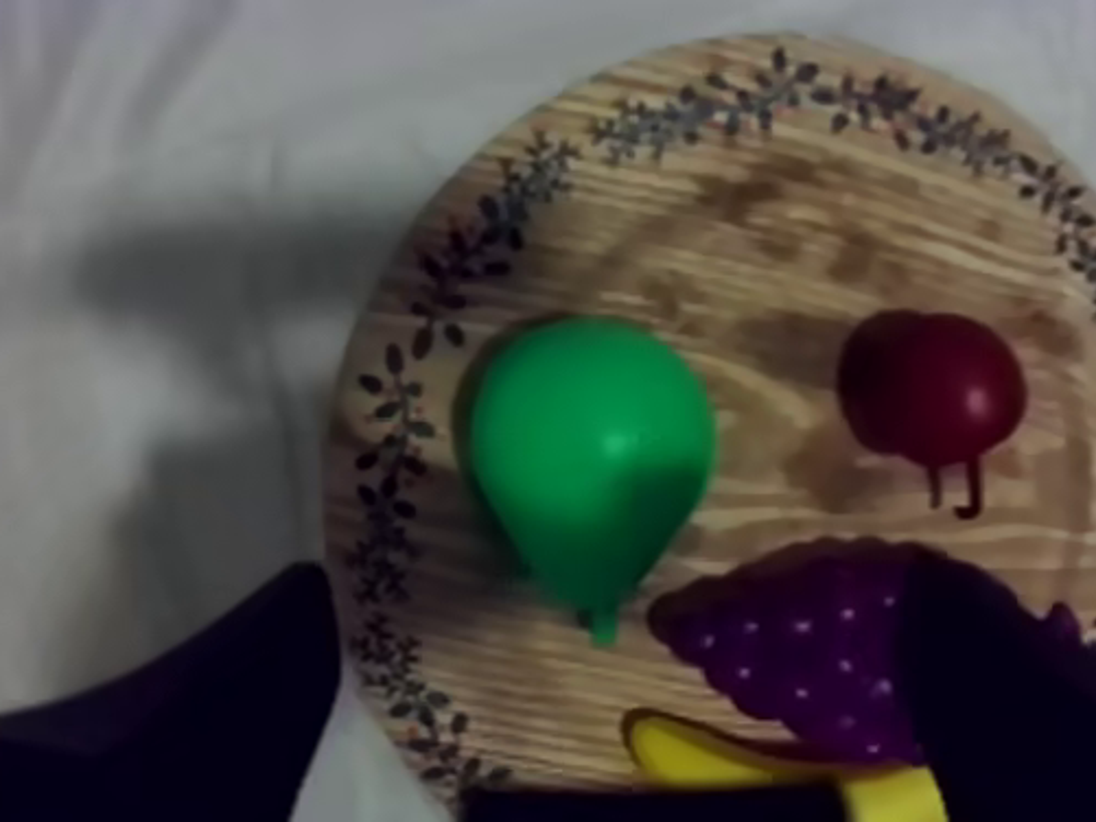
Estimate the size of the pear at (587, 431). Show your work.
True size ≈ 7.2 cm
Edges: (512, 553), (648, 334)
Size in pixels = √((648 - 512)² + (553 - 334)²) = 258 px
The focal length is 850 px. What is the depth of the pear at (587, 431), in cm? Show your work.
Depth = focal length · true size / size in pixels = 850 · 7.2 / 258 = 23.7 cm
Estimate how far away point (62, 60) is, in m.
0.246
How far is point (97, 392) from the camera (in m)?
0.256
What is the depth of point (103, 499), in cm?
25.8
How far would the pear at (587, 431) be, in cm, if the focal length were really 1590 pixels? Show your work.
Depth = focal length · true size / size in pixels = 1590 · 7.2 / 258 = 44.4 cm
